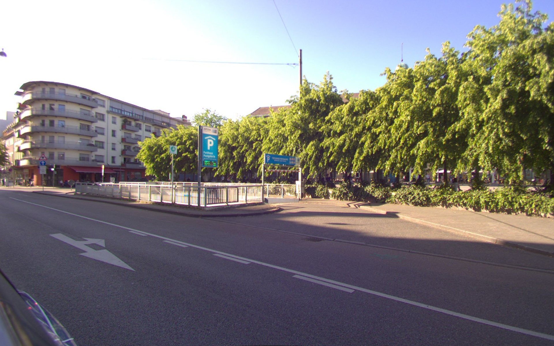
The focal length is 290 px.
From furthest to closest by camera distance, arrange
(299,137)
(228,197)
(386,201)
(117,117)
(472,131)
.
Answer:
(117,117)
(299,137)
(386,201)
(228,197)
(472,131)

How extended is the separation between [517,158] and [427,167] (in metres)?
3.66

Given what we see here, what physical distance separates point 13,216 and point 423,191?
1808 centimetres

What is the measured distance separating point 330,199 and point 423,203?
6.46 m

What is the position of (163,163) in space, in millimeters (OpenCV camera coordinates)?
(-13048, -945, 34341)

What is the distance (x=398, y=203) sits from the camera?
50.6 ft

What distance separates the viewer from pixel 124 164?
69.4m

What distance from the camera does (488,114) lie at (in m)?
10.2

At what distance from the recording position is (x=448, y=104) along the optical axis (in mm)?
13492

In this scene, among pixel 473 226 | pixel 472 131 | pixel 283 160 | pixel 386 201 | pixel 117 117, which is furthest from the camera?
pixel 117 117

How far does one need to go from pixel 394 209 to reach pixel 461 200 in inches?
110

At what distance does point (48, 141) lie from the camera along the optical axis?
170 feet

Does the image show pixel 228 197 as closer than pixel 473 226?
No

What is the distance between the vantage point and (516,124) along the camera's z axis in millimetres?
10491

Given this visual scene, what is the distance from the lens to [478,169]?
1192cm

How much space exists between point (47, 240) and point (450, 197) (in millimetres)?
14841

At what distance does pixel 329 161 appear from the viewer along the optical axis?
19014 mm

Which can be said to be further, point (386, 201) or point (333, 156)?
point (333, 156)

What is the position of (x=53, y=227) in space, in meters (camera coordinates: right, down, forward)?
(-6.68, 1.65, 8.78)

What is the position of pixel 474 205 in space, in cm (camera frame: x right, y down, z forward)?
(868, 140, 1240)

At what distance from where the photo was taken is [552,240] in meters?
6.85

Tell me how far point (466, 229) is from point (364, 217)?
11.9 feet

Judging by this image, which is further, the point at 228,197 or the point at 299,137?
the point at 299,137
